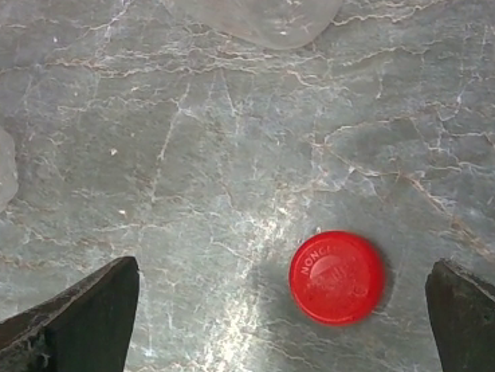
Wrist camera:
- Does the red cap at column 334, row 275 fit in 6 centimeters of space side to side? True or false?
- true
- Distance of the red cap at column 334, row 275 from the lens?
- 17.4 centimeters
